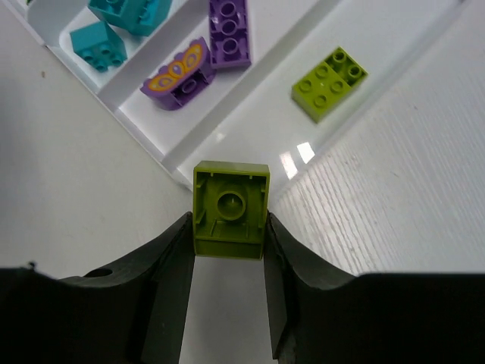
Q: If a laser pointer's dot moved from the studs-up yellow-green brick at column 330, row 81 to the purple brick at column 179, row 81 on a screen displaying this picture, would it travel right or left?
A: left
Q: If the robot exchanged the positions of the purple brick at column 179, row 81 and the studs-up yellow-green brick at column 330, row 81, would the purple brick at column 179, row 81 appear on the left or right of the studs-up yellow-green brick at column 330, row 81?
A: right
